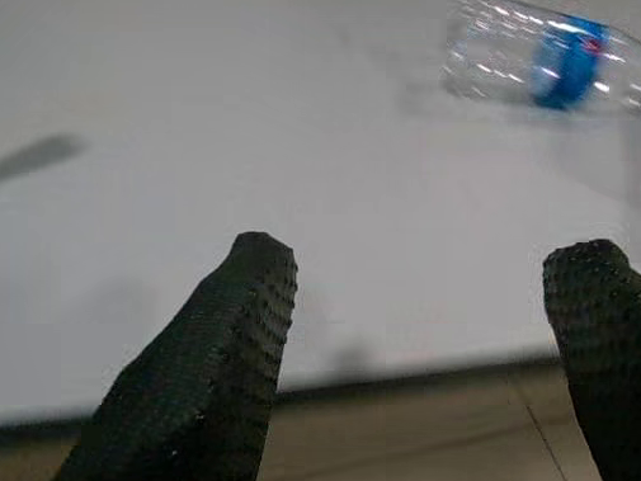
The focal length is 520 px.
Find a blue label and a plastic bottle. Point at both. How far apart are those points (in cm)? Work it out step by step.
Blue label: pixel (568, 53), depth ≈ 29.0 cm
Plastic bottle: pixel (514, 51), depth ≈ 29.8 cm
Gap in the image plane ≈ 2.8 cm
Depth gap = 29.8 - 29.0 = 0.8 cm
Distance = √(gap in the image plane² + depth gap²) = √(2.8² + 0.8²) = 2.9 cm
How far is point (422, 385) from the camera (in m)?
0.17
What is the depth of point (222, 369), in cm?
6.3
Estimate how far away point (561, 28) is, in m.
0.29
